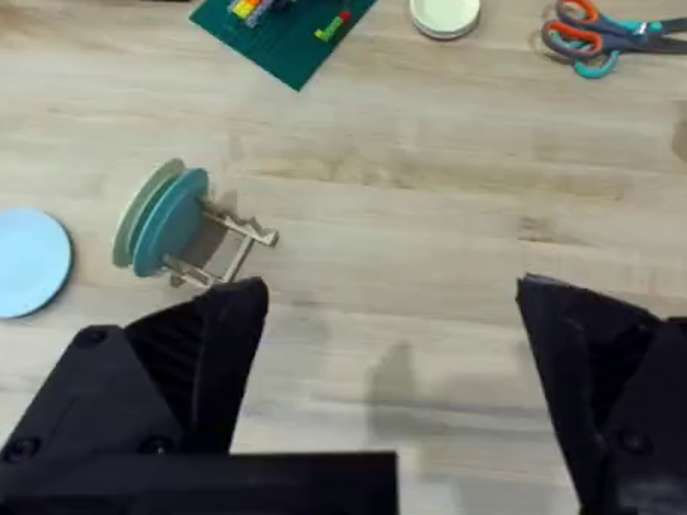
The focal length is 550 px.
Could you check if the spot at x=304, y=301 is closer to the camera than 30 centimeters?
no

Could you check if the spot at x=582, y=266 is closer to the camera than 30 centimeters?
no

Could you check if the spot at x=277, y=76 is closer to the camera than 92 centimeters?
yes

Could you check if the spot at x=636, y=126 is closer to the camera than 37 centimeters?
no

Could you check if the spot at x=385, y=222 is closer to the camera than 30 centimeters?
no

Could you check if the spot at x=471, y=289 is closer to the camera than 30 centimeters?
no

